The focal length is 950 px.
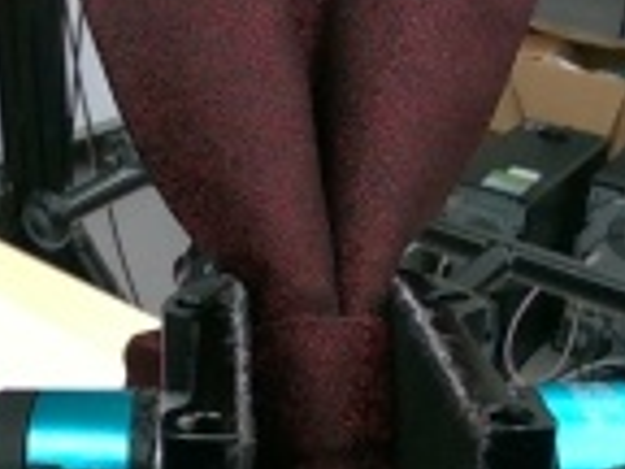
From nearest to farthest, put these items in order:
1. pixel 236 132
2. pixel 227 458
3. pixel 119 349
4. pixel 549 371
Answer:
1. pixel 227 458
2. pixel 236 132
3. pixel 119 349
4. pixel 549 371

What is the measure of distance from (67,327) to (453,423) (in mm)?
490

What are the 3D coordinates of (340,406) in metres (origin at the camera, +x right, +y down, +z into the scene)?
(0.003, 0.018, 0.096)

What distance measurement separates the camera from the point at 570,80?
2409mm

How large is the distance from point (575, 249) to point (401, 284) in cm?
165.0

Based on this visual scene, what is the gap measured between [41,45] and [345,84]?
1.291 meters

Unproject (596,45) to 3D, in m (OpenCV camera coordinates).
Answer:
(0.747, -0.496, 2.655)

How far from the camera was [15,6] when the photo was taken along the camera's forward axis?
1290mm

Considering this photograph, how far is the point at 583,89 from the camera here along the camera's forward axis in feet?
7.834

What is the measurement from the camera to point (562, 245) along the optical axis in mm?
1672

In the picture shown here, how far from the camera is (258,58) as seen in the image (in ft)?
0.328

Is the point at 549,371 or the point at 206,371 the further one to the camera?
the point at 549,371

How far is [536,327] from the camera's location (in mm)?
1682

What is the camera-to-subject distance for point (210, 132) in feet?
0.329

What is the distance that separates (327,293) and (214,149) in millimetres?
19

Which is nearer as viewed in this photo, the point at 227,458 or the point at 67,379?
the point at 227,458

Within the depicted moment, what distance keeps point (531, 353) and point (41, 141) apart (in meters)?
0.922

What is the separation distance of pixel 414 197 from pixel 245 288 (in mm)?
22

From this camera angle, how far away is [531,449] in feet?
0.250

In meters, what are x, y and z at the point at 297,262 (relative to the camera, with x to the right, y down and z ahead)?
(-0.002, 0.003, 0.100)

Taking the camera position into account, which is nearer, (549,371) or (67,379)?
(67,379)

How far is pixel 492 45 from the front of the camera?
0.369ft

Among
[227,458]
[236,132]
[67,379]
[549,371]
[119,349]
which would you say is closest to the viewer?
[227,458]
